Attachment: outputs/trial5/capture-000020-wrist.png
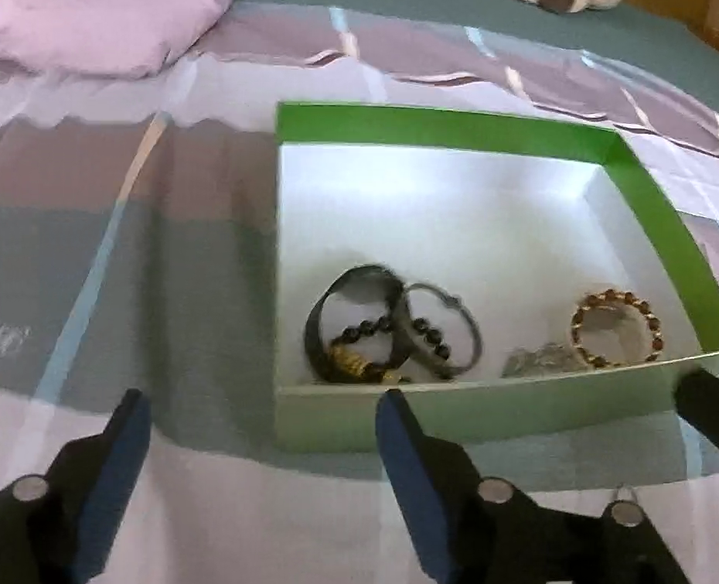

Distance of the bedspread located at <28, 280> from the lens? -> 26cm
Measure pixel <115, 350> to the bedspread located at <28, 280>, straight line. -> 10cm
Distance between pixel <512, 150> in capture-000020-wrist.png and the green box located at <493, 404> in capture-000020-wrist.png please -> 22cm
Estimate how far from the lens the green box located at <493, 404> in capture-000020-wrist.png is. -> 20cm
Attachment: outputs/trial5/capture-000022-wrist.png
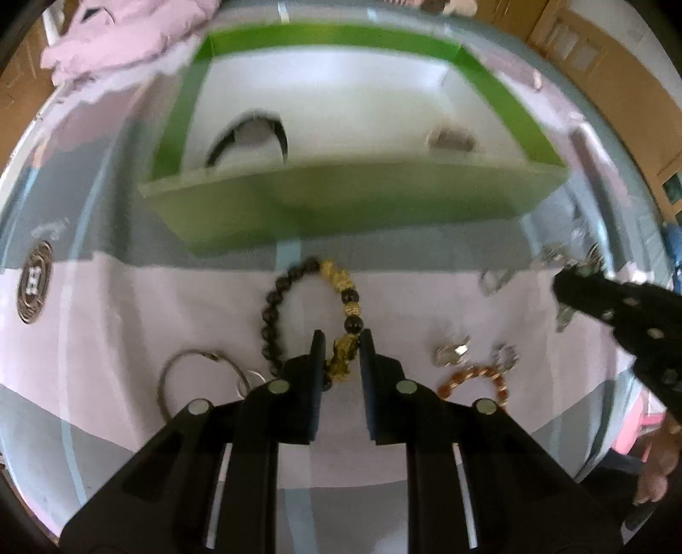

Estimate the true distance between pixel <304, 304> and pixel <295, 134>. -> 14cm
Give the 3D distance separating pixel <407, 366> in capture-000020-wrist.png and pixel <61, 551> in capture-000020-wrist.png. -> 21cm
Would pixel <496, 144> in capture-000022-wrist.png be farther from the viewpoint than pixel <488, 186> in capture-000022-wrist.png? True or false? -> true
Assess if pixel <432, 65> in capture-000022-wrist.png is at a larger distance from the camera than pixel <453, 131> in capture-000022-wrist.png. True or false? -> true
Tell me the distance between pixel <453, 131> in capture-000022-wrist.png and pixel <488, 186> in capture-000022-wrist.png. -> 7cm
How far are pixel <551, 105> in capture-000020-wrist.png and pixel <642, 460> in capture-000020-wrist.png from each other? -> 41cm
